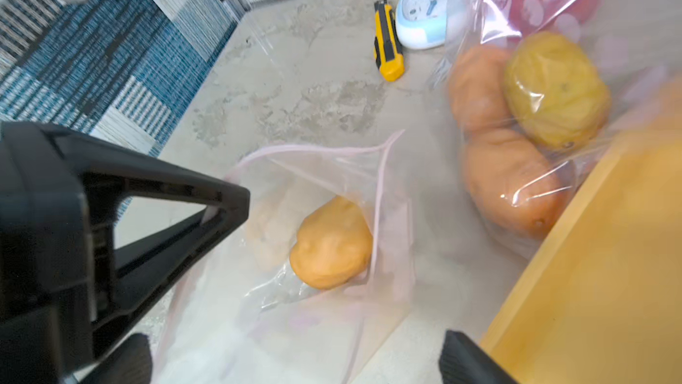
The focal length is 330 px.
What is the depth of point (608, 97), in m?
0.230
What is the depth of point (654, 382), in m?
0.198
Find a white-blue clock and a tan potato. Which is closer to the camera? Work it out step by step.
White-blue clock: pixel (422, 4), depth ≈ 43.3 cm
Tan potato: pixel (510, 177), depth ≈ 24.1 cm
Compare the depths: 24.1 < 43.3
Answer: tan potato
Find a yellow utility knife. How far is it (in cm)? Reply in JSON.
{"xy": [390, 61], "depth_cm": 42.9}
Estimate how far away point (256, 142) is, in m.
0.510
